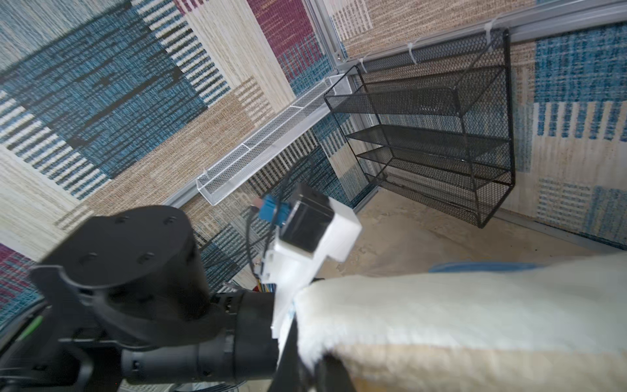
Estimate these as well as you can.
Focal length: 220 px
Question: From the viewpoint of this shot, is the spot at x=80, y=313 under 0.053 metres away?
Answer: no

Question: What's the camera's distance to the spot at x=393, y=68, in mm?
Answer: 492

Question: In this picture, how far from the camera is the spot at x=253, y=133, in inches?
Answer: 22.8

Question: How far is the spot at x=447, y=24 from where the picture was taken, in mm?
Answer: 384

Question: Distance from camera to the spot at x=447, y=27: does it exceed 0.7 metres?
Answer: no

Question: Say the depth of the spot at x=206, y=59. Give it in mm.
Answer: 505

